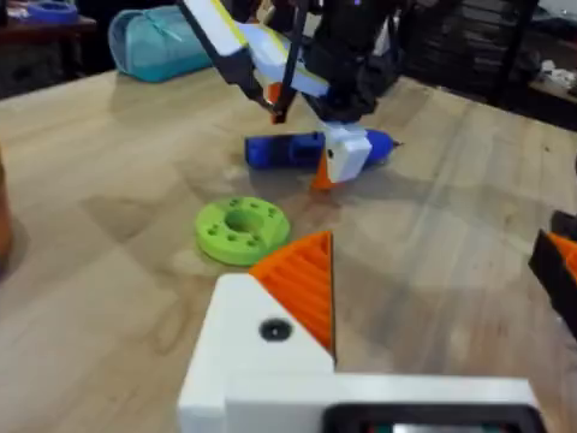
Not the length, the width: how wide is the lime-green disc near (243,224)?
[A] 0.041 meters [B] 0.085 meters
B
